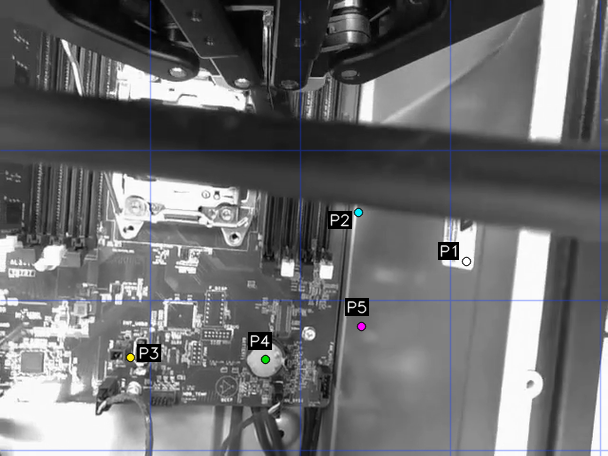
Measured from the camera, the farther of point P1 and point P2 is point P2.
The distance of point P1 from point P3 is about 7.1 inches.
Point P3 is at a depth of 7.9 inches.
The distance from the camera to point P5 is 7.3 inches.
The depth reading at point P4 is 8.1 inches.
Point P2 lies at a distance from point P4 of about 3.8 inches.
